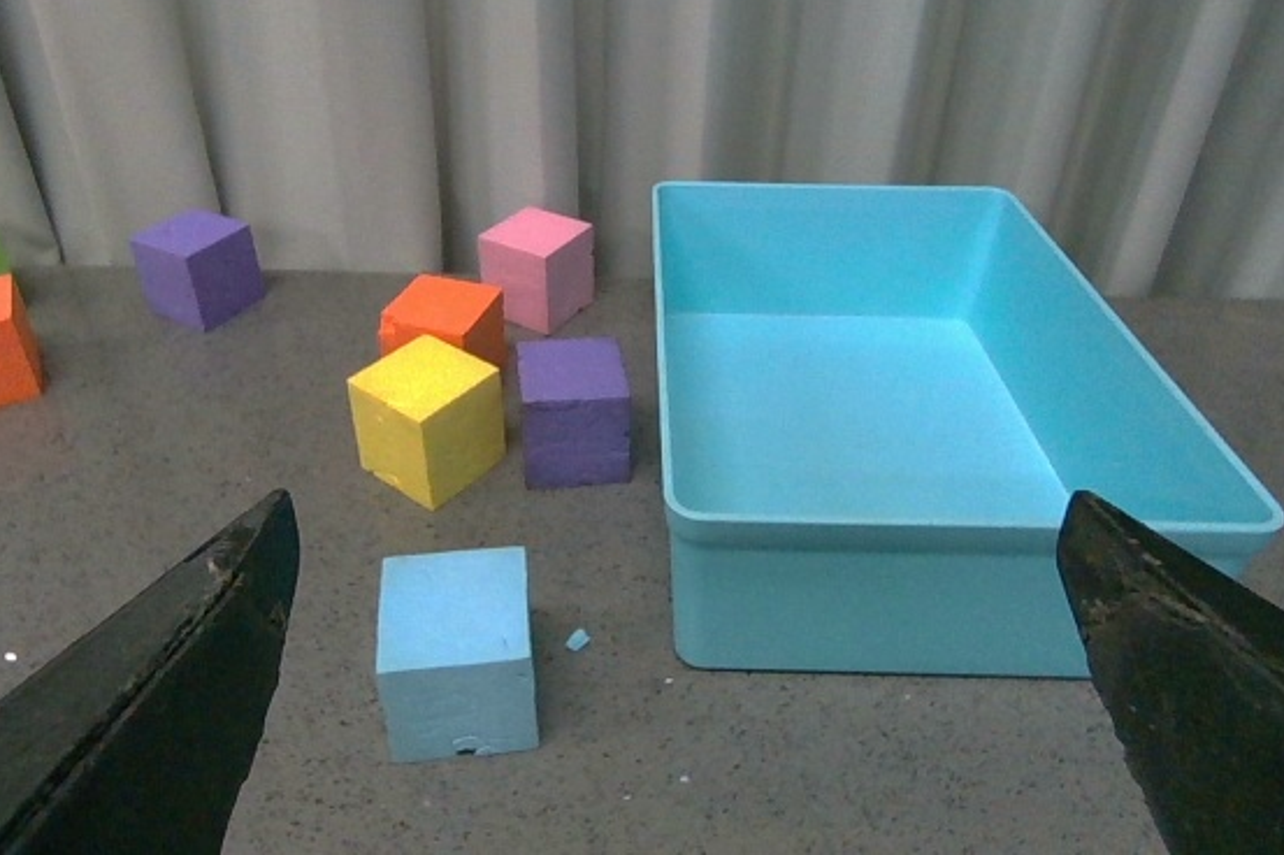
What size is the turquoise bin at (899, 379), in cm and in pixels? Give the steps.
Physical size ≈ 27.5 cm
Opposite edges: (662, 429), (1210, 429)
Size in the image = 1210 − 662 = 548 px
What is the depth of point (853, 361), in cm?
61.8
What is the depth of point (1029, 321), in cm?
56.3
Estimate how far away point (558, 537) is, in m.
0.480
